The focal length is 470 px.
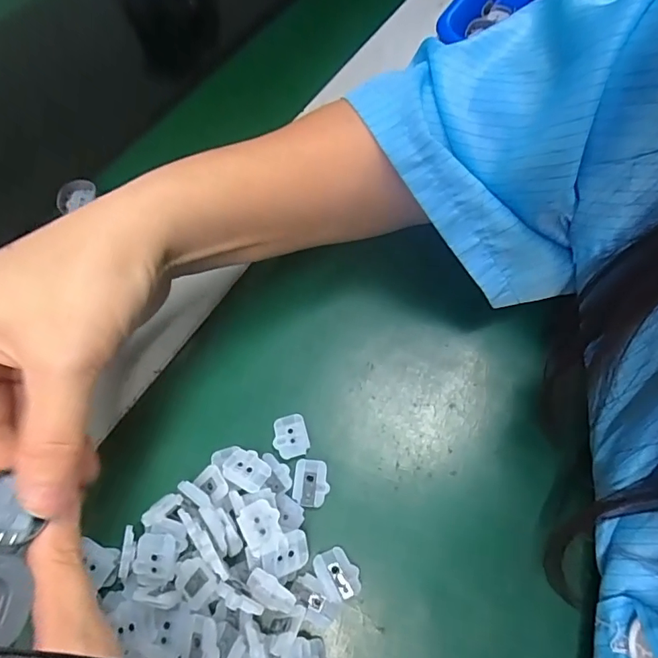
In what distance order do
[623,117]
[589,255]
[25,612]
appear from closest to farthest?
[25,612] → [623,117] → [589,255]

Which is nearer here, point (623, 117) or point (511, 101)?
point (623, 117)

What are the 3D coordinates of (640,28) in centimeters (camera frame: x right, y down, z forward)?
(11.7, -11.2, 17.4)

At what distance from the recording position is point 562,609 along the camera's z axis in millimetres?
205

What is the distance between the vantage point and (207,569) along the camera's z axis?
0.189m

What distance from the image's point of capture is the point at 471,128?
0.223 meters

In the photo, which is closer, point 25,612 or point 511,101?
point 25,612

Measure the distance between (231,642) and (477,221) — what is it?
0.213m

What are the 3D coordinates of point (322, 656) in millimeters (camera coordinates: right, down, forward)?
(-3, 136, 193)

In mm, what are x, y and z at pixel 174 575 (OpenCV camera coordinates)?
(-66, 106, 200)

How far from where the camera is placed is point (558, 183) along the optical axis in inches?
7.91

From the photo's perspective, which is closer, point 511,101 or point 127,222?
point 127,222

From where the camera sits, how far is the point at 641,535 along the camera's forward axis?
0.566 ft

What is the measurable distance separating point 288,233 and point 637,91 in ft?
0.492

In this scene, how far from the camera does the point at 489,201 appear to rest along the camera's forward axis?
219 mm

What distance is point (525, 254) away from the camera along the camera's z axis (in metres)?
0.231

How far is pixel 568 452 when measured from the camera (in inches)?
9.32

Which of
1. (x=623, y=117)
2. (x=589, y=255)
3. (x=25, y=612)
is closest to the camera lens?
(x=25, y=612)

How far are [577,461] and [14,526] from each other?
244mm

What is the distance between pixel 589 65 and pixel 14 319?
230 millimetres

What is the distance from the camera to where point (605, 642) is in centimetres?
17.6

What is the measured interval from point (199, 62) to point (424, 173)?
1.105 meters
